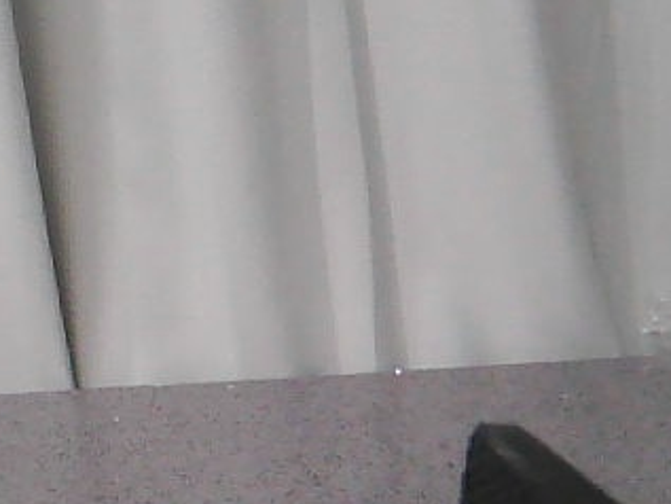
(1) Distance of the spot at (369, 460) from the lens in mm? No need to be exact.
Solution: 696
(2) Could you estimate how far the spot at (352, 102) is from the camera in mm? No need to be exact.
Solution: 759
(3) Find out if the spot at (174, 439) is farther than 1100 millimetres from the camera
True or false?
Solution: False.
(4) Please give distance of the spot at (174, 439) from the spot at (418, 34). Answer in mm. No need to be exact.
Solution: 328
